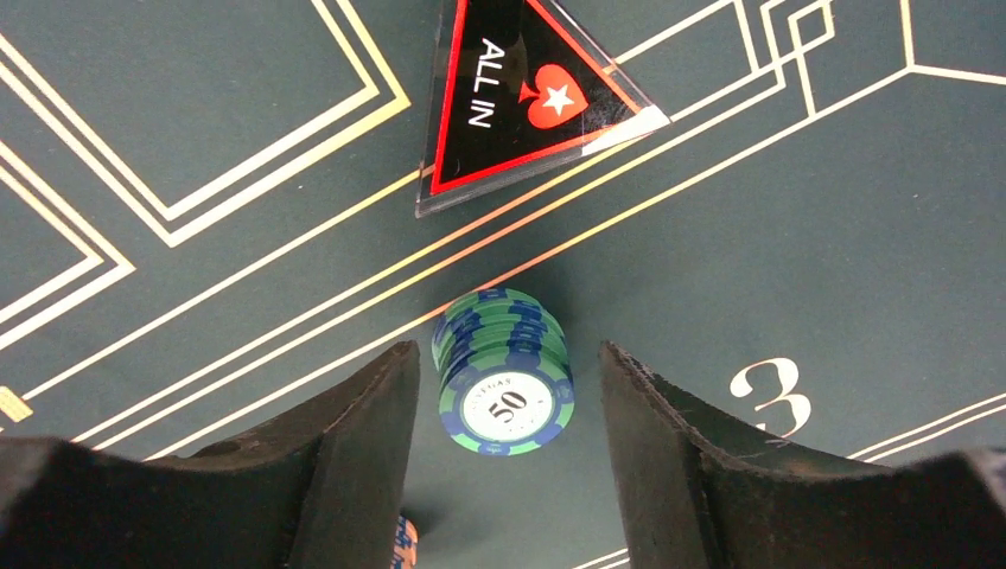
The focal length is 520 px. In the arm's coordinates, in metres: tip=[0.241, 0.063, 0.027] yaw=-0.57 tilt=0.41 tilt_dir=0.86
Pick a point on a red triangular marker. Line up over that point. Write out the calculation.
Red triangular marker: at (539, 103)
Spot straight below the gripper: (505, 382)
Offset right in the picture ≈ 0.009 m
Offset up in the picture ≈ 0.076 m
Picture right, in the arm's axes = (cos(yaw), sin(yaw)) = (cos(-0.57), sin(-0.57)) = (0.842, -0.540)
Picture up, in the arm's axes = (-sin(yaw), cos(yaw)) = (0.540, 0.842)
Move = offset right · picture right + offset up · picture up = 0.009 · (0.842, -0.540) + 0.076 · (0.540, 0.842) = (0.049, 0.059) m
New position = tip + move = (0.241, 0.063) + (0.049, 0.059) = (0.290, 0.122) m
Distance to move = √(0.049² + 0.059²) = 0.077 m
Lined up to begin with (within 0.02 m)? 0.077 ≥ 0.02, so no
